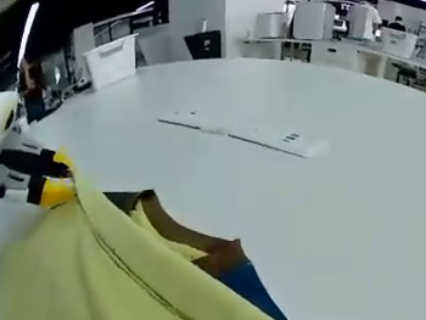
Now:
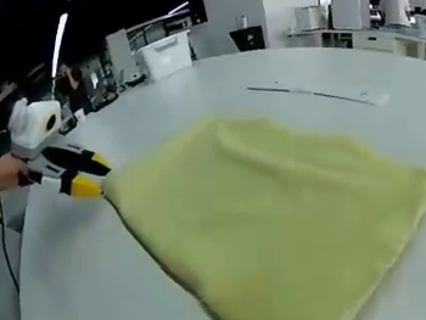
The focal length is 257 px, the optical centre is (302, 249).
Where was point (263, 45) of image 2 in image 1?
[218, 53]
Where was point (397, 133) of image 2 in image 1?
[327, 217]
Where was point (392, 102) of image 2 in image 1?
[332, 151]
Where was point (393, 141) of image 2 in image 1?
[318, 239]
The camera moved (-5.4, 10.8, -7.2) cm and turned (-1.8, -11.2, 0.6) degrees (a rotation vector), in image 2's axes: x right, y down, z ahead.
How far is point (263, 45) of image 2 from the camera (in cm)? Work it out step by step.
Same point in image 1: (218, 53)
Lens distortion: too large to triangulate
Depth by eye: about 199.0 cm
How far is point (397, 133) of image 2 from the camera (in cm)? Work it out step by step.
Same point in image 1: (327, 217)
Lens distortion: too large to triangulate
Depth by eye: about 27.4 cm
